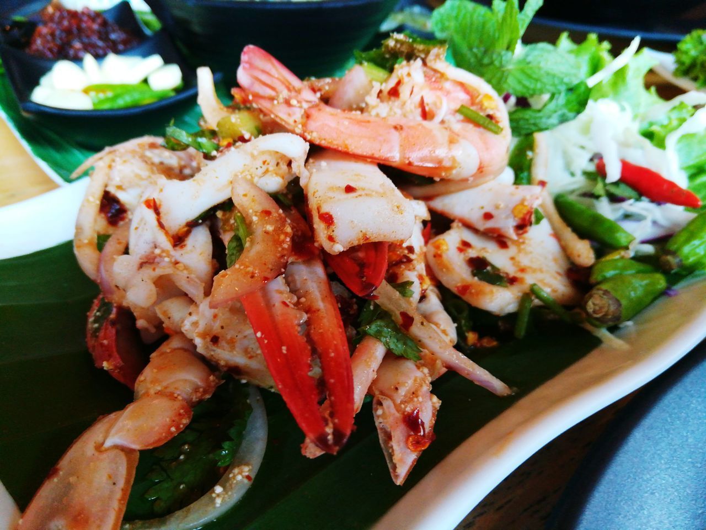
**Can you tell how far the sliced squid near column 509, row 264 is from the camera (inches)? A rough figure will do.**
About 6 inches.

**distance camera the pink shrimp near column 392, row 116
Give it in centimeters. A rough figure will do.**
About 15 centimeters.

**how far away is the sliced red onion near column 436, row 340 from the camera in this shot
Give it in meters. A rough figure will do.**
About 0.13 meters.

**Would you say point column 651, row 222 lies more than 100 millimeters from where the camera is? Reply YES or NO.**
YES.

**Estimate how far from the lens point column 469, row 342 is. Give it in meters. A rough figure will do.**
About 0.16 meters.

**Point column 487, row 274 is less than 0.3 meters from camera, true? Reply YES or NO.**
YES.

